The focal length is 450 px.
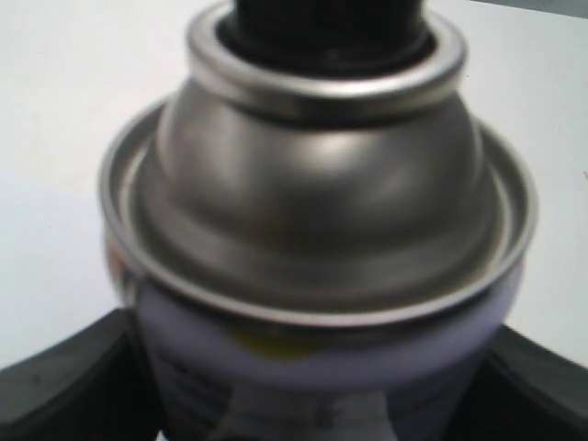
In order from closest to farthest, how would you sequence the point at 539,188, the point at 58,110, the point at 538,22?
the point at 539,188, the point at 58,110, the point at 538,22

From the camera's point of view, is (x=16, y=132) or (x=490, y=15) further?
(x=490, y=15)

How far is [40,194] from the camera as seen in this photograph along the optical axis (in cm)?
24.0

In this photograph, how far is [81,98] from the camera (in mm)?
299

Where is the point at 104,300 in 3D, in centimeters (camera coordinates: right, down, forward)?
(-8.2, 4.3, 19.7)

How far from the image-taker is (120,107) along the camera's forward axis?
29.3 centimetres

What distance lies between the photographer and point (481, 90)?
1.013 feet

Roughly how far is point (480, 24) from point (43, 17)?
358 mm

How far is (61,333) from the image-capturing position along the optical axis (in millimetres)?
187

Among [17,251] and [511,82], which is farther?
[511,82]

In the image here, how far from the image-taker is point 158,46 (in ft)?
1.130

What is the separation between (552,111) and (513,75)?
0.142 feet

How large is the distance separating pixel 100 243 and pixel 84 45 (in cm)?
19.9

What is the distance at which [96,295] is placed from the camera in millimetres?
199

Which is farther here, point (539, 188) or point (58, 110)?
point (58, 110)

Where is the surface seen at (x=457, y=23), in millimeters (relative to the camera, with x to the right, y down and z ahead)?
(133, -146, 372)

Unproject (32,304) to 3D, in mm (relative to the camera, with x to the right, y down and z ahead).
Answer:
(-111, 44, 196)

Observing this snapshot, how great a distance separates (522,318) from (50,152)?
25.8 centimetres

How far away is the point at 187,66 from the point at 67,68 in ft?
0.289

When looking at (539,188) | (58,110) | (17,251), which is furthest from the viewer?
(58,110)

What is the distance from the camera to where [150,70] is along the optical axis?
32.2 cm

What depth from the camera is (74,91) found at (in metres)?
0.305

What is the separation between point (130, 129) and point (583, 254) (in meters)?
0.249
